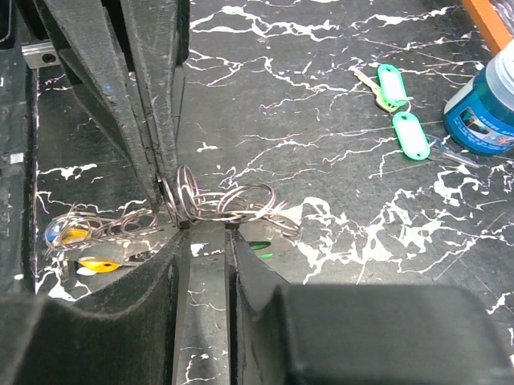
When the green tag at (414,142) is spotted after the can at (507,103) during a straight side-to-side glance across the photo, toward which side, right or left, is the glance moving? left
If the can at (507,103) is the target, is a leftward correction in the camera view the wrong move? yes
If an object at the centre and the green tag at (414,142) were listed from left to right, would the green tag at (414,142) be listed after or before the centre object? after
